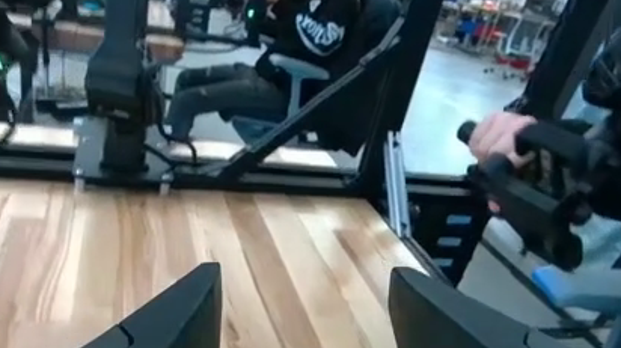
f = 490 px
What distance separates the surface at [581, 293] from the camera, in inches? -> 32.1 in
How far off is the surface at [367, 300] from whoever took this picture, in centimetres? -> 53.7 cm
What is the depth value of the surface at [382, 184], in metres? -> 0.764 m
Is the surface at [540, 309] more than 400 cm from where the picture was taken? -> nope
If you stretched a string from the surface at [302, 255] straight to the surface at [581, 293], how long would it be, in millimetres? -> 507 mm
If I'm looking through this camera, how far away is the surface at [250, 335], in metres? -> 0.444 m
